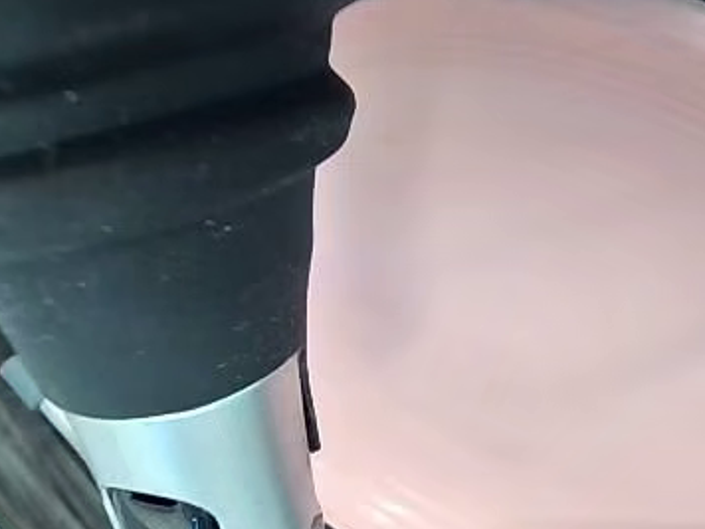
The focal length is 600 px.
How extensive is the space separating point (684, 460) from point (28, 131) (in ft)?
0.550

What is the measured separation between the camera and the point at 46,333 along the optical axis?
5.5cm

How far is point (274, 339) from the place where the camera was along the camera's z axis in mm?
60

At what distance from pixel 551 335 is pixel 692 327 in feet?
0.115

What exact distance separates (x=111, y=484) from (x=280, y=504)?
0.059ft

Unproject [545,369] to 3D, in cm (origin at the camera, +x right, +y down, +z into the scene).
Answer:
(5.2, 2.8, 15.9)

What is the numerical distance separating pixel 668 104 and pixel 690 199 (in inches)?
0.93

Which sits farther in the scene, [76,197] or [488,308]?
[488,308]

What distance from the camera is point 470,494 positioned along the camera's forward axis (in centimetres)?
19.1

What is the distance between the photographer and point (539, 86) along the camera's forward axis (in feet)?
0.296

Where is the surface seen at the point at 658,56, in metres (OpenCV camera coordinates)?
(0.037, -0.025, 0.072)

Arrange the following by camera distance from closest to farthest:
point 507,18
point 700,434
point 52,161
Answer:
1. point 52,161
2. point 507,18
3. point 700,434

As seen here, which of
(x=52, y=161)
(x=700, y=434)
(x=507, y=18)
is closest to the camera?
(x=52, y=161)

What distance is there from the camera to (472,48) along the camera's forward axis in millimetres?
87

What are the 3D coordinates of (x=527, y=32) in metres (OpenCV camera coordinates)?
(0.023, -0.030, 0.077)

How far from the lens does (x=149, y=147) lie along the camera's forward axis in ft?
0.149

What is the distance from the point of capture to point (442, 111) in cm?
10.6

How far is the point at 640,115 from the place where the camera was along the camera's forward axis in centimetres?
8.8

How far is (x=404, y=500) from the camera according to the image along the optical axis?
0.635ft

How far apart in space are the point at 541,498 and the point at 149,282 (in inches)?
6.67

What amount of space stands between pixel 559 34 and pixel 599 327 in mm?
88

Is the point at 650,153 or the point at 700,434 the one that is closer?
the point at 650,153
